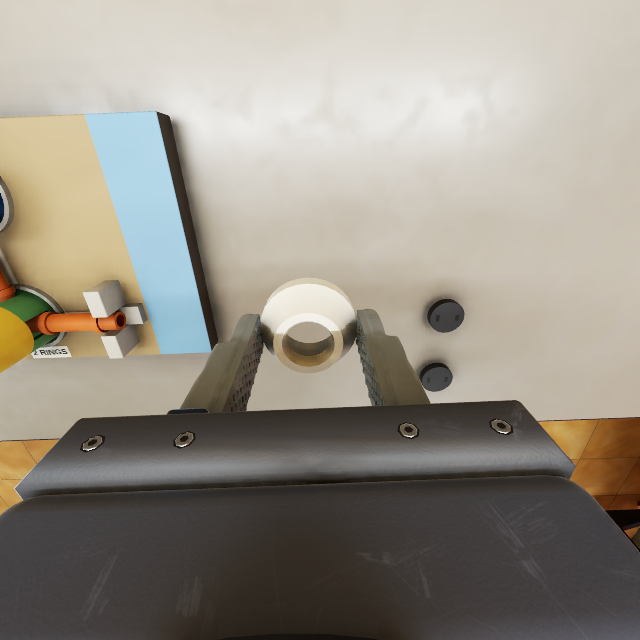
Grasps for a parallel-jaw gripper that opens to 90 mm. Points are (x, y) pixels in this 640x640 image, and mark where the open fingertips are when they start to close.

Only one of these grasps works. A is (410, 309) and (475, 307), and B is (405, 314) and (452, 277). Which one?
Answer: A

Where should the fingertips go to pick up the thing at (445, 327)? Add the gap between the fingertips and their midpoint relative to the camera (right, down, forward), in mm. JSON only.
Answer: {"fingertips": [[419, 329], [466, 294]], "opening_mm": 54, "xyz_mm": [118, -7, 295]}

